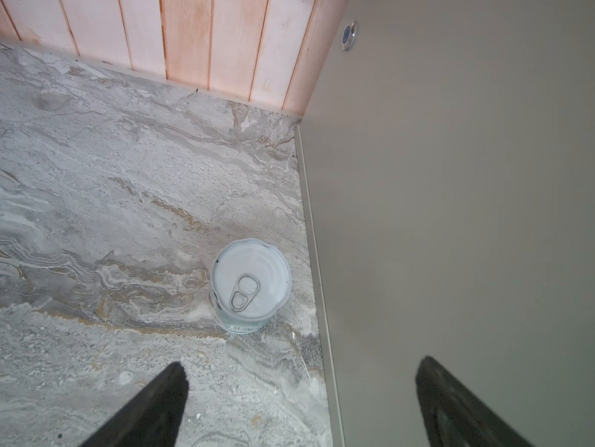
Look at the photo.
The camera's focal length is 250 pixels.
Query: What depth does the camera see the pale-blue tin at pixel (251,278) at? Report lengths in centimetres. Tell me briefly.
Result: Close to 23 cm.
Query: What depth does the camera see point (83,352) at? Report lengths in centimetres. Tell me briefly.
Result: Close to 22 cm.
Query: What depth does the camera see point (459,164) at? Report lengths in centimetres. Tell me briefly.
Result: Close to 15 cm.
